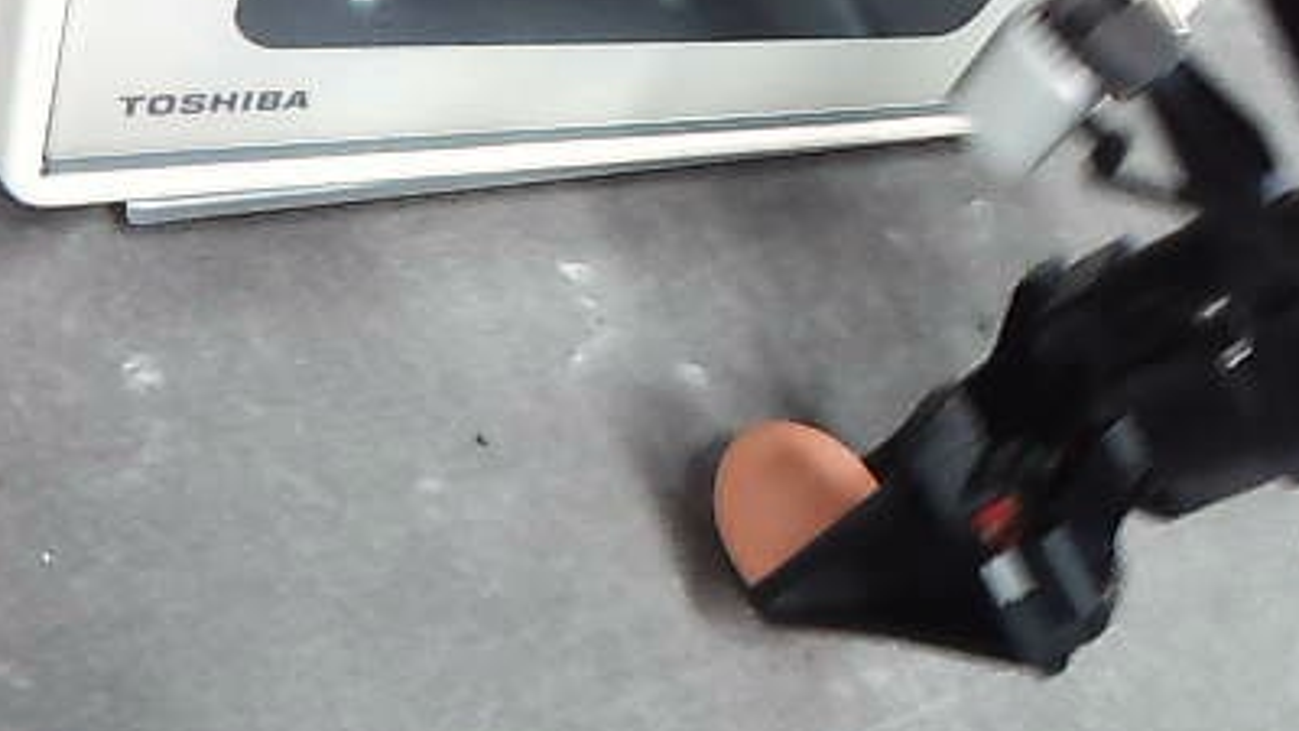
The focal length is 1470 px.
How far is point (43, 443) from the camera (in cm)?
32.3
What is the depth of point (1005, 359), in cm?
34.9
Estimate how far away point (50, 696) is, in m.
0.298
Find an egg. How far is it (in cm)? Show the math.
Location: (787, 482)
Edge pixels: (719, 533), (839, 439)
Size in the image = √((839 - 719)² + (533 - 439)²) = 152 px
True size ≈ 4.0 cm
Distance from the camera = focal length × true size / size in the image = 1470 × 4.0 / 152 = 38.7 cm
